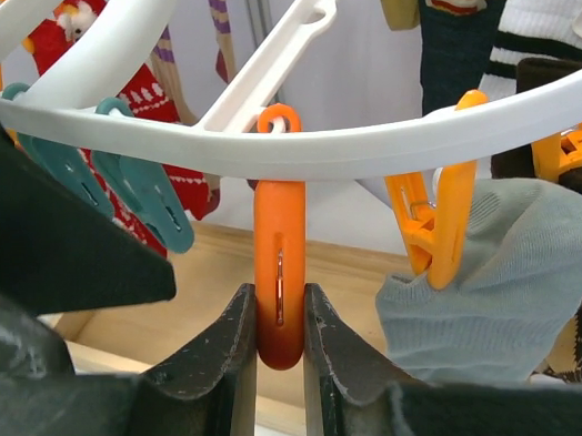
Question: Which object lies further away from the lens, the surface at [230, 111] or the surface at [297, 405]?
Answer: the surface at [297, 405]

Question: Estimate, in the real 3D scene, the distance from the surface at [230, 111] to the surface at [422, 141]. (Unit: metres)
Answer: about 0.061 meters

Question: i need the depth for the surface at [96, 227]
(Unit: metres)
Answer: about 0.142 meters

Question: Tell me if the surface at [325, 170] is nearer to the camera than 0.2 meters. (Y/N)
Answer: Y

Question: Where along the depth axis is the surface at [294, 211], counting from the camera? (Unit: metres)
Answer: about 0.132 meters

